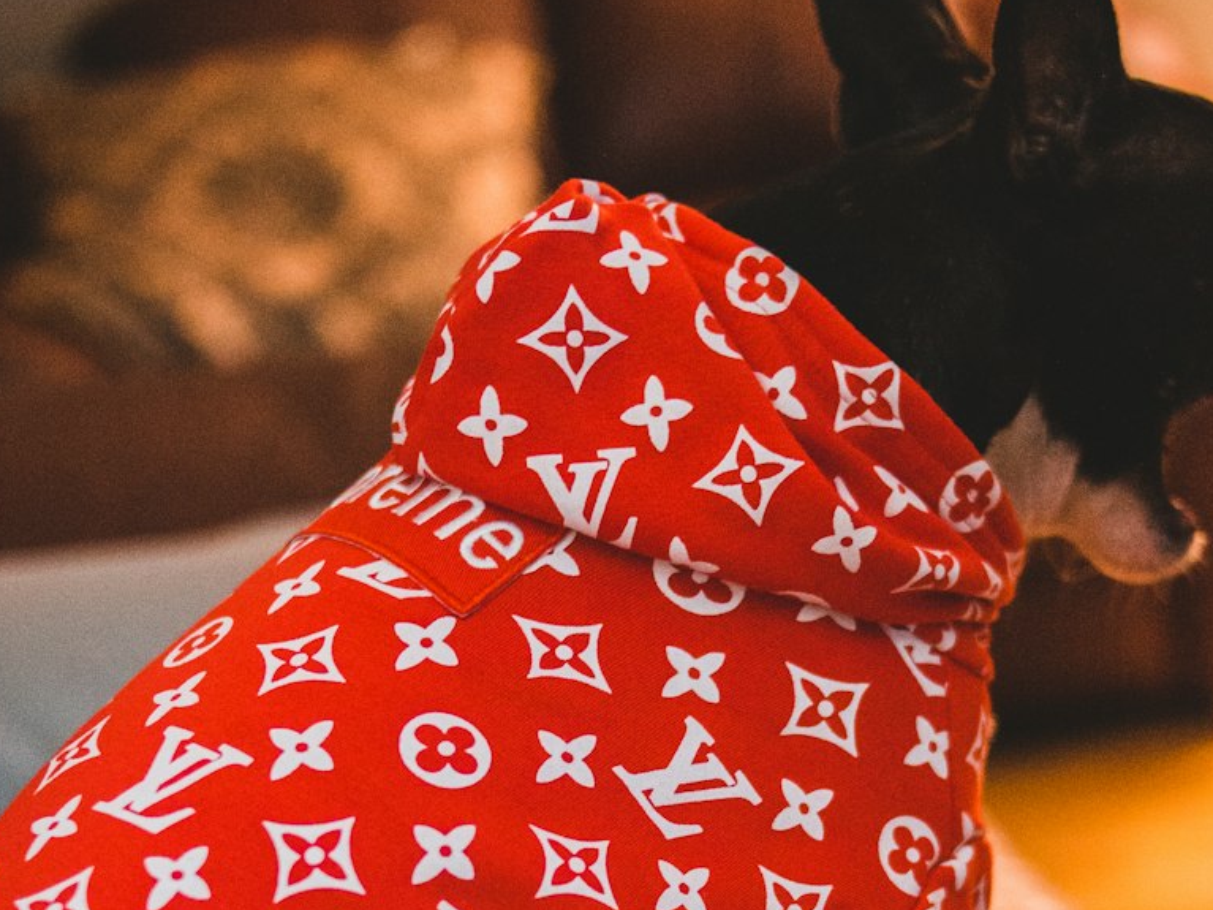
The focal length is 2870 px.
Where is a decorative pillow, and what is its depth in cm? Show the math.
Position in the image: (274, 200)
Edge pixels: (8, 276), (536, 138)
Apparent size = √((536 - 8)² + (276 - 138)²) = 546 px
Real size ≈ 44.0 cm
Depth = focal length × real size / apparent size = 2870 × 44.0 / 546 = 231.3 cm
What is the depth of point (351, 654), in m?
0.883
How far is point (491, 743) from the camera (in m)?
0.875
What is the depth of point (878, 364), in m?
0.939
